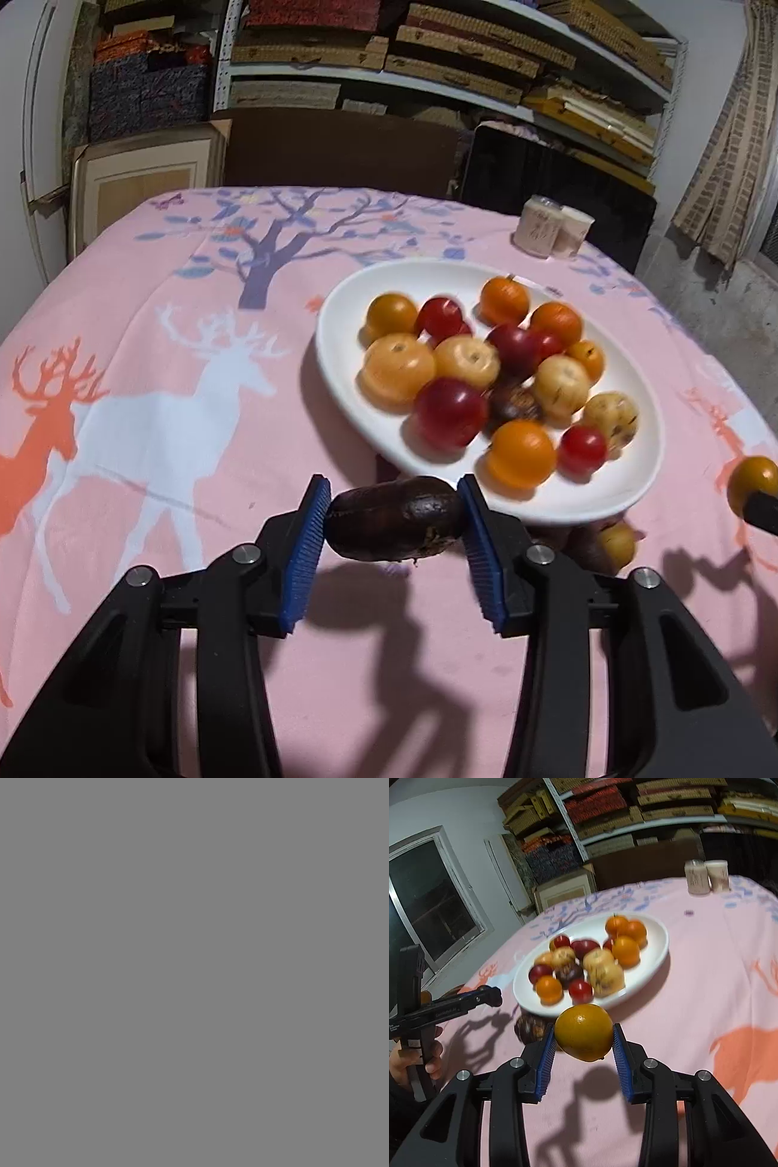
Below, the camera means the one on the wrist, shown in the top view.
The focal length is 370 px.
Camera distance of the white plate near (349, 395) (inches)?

7.5 inches

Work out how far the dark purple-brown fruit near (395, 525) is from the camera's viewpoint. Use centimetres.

9.5 centimetres

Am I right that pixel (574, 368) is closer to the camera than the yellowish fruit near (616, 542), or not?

no

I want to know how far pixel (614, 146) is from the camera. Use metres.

1.126 metres

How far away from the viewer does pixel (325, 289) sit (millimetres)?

315 millimetres

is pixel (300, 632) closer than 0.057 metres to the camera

no

